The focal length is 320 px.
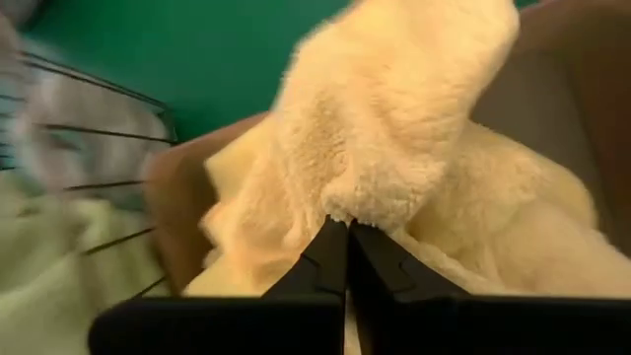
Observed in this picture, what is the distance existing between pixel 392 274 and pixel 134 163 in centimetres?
18.7

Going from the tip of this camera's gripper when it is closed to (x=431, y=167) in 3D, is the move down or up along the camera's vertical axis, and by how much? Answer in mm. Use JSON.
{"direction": "up", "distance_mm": 21}

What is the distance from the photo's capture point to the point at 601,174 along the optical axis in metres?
0.178

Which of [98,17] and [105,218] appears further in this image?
[98,17]

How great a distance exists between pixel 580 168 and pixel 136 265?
0.250m

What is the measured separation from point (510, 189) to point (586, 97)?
0.113 m

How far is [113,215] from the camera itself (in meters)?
0.162

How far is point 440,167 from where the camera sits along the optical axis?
0.095m

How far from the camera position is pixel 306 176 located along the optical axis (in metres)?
0.107

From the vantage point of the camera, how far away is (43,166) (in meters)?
0.173

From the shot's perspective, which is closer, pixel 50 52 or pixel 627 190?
pixel 627 190

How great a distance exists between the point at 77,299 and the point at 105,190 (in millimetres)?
61

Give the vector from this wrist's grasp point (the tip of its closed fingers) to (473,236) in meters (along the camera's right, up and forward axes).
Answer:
(0.046, -0.002, 0.002)

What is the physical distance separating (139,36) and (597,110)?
322 millimetres

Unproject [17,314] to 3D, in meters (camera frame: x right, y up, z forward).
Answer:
(-0.116, -0.054, 0.124)

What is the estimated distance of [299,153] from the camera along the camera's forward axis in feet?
0.349

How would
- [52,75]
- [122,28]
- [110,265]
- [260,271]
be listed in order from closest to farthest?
[260,271]
[110,265]
[52,75]
[122,28]

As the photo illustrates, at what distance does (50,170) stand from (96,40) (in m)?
0.157

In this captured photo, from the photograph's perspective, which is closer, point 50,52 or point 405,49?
point 405,49

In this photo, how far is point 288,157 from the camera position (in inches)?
4.29

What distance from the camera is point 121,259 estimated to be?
0.157 meters

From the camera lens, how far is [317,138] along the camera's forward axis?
104mm

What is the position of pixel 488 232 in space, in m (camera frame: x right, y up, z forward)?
(0.061, -0.019, 0.112)

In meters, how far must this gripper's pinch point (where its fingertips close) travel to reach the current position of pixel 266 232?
0.031

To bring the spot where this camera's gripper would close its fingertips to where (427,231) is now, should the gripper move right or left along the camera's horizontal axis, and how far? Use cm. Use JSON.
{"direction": "right", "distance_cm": 2.9}

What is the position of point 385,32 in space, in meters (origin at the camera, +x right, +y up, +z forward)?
(0.024, 0.048, 0.106)

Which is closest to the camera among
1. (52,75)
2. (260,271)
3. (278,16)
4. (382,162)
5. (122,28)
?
(382,162)
